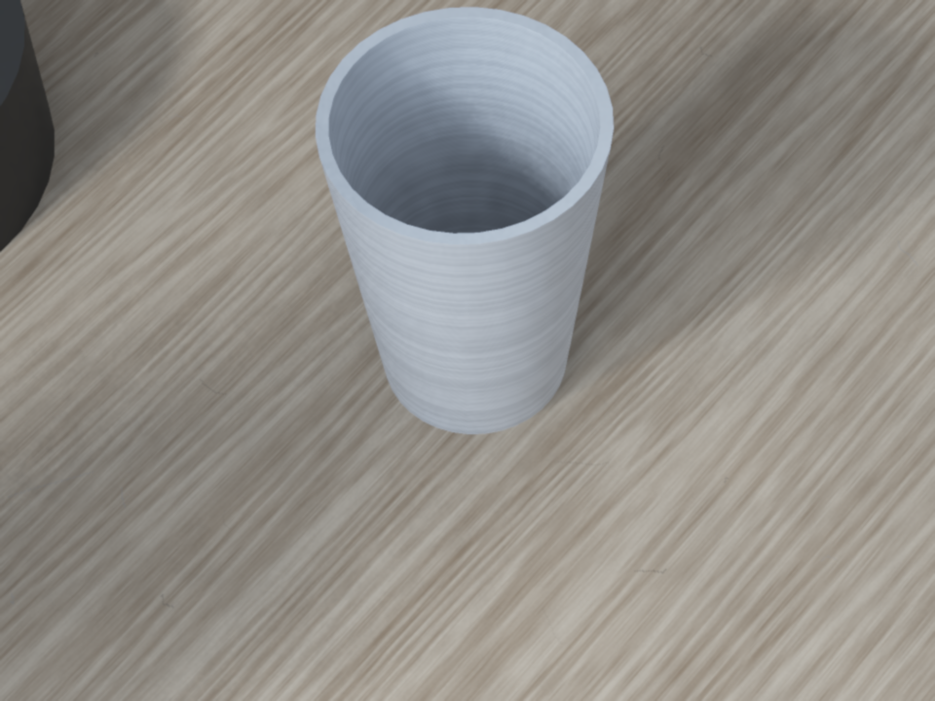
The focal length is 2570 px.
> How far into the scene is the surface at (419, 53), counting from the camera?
The surface at (419, 53) sits about 0.610 meters away.
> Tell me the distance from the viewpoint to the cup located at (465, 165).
0.643 meters, roughly.
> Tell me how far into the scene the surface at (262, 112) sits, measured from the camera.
Maybe 0.716 meters.
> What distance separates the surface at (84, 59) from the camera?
About 0.728 meters.
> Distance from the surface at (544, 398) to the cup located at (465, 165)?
I'd say 0.064 meters.
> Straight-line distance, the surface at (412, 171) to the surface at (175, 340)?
My estimate is 0.084 meters.
